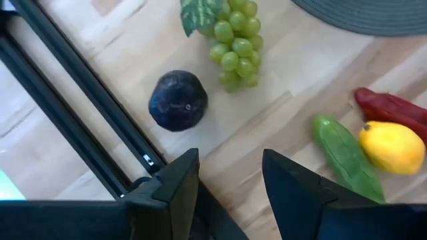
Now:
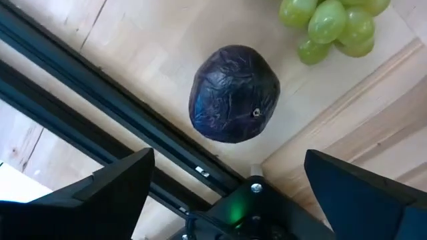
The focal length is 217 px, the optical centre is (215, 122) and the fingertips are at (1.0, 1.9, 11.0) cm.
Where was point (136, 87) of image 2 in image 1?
[119, 92]
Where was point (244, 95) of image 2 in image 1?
[182, 94]
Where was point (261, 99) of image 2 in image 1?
[192, 100]
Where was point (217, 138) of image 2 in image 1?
[163, 119]
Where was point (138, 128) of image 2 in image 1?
[112, 117]
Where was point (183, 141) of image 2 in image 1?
[141, 135]
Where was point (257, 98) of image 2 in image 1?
[189, 98]
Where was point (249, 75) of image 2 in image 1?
[187, 84]
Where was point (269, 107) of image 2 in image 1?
[198, 109]
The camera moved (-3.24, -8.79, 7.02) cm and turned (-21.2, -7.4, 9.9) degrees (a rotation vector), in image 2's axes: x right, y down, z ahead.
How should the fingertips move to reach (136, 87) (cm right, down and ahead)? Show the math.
Match in image 1: (119, 92)
Lens distortion: small
Corrected for the turn = (119, 92) rotated by (21.2, 7.4, -9.9) degrees = (131, 23)
Shift in y = 23 − 87 = -64 px
Pixels from centre = 23 − 122 = -99 px
Depth = (focal length × move down − pixels from centre × move ahead) / shift = (217 × (-8.79) − (-99) × 7.02) / (-64) = (-1907.43 − (-694.98)) / (-64) = -1212.45 / (-64) = 18.9 cm
Right of the camera = (x − centre x) × depth / focal length = (136 − 215) × 18.9 / 217 = -6.9 cm
Down from the camera = (y − centre y) × depth / focal length = (87 − 122) × 18.9 / 217 = -3.0 cm
Offset = (right, down, depth) − fingertips = (-6.9, -3.0, 18.9) − (1.0, 1.9, 11.0) = (-7.9, -4.9, 7.9) cm
Would the fingertips close on that exact spot? no
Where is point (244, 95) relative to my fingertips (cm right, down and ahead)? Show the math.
Match in image 1: (182, 94)
Lens distortion: small
Corrected for the turn = (182, 94) rotated by (21.2, 7.4, -9.9) degrees = (196, 10)
Shift in y = 10 − 95 = -85 px
Pixels from centre = 10 − 122 = -112 px
Depth = (focal length × move down − pixels from centre × move ahead) / shift = (217 × (-8.79) − (-112) × 7.02) / (-85) = (-1907.43 − (-786.24)) / (-85) = -1121.19 / (-85) = 13.2 cm
Right of the camera = (x − centre x) × depth / focal length = (244 − 215) × 13.2 / 217 = 1.8 cm
Down from the camera = (y − centre y) × depth / focal length = (95 − 122) × 13.2 / 217 = -1.6 cm
Offset = (right, down, depth) − fingertips = (1.8, -1.6, 13.2) − (1.0, 1.9, 11.0) = (0.8, -3.5, 2.2) cm
Would the fingertips close on that exact spot? no
